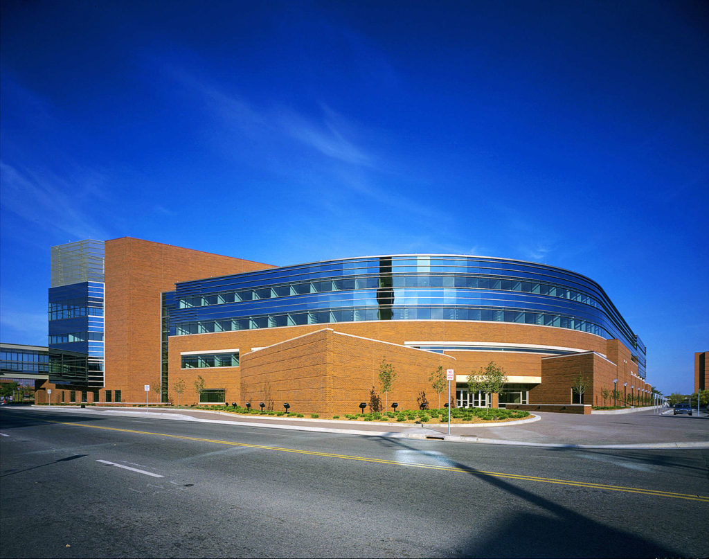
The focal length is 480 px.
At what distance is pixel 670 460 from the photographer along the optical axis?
12453mm

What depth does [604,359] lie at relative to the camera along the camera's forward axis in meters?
55.2

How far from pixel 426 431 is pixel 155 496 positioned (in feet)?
47.9

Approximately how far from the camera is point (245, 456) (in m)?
12.9

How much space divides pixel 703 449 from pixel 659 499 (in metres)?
10.0

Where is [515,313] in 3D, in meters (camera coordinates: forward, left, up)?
(54.97, -18.41, -3.88)

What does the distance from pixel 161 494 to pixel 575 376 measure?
4943 centimetres

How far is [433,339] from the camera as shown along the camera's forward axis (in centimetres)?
5184

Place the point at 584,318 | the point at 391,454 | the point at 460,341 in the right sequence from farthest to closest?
the point at 584,318 → the point at 460,341 → the point at 391,454

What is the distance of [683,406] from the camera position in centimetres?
5541

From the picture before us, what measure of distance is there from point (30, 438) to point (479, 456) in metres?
17.3

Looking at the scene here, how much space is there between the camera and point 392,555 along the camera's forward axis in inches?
208

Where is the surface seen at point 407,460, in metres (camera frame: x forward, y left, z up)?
(12.32, -1.36, -4.63)

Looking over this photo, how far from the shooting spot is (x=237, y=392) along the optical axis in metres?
55.9

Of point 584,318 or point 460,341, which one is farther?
point 584,318

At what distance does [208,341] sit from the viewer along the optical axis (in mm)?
61156

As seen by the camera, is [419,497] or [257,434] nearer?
[419,497]

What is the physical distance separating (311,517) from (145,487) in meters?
4.03

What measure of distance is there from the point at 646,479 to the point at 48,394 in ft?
280

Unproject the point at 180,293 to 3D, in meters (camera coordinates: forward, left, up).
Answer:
(65.62, 23.78, -1.89)

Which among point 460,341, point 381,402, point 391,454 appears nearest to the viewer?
point 391,454

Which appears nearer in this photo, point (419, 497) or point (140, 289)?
point (419, 497)

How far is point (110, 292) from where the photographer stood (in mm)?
70188
